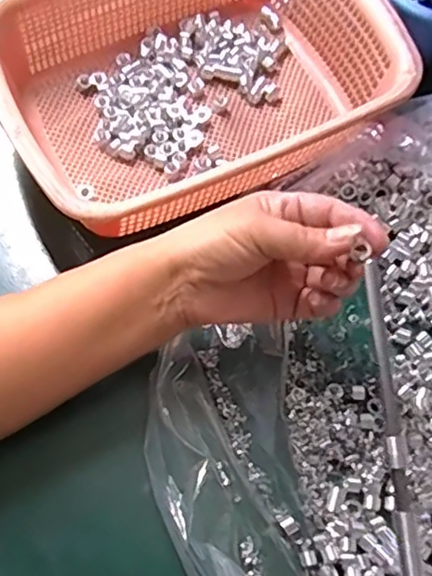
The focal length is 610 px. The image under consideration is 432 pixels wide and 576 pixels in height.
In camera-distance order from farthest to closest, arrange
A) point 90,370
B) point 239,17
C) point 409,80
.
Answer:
point 239,17
point 409,80
point 90,370

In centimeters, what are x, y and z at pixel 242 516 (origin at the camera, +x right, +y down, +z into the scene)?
(1.7, 15.1, 38.9)

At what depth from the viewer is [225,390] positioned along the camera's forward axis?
1.392ft

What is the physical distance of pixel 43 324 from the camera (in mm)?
355

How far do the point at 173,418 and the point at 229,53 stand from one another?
0.322 metres

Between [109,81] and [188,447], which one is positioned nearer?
[188,447]

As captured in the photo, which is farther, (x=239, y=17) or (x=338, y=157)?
(x=239, y=17)

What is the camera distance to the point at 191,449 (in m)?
0.393

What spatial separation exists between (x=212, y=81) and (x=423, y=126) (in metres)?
0.172

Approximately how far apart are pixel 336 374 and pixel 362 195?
146 millimetres

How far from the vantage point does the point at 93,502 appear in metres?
0.391

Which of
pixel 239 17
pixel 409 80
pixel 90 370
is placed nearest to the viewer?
pixel 90 370

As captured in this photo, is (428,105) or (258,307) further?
(428,105)

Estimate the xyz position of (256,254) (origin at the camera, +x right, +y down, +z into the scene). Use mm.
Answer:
(22, -18, 361)

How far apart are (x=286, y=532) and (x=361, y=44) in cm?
37.0

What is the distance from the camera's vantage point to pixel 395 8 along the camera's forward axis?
1.602 ft

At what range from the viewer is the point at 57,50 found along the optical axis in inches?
20.30

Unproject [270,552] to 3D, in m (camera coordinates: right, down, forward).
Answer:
(0.035, 0.172, 0.383)

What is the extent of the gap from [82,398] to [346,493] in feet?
0.630

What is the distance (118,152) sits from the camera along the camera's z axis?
49.6 centimetres

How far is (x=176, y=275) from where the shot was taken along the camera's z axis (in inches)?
14.46

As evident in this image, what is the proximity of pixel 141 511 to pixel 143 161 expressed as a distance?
27.2 cm

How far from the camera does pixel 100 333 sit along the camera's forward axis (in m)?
0.364
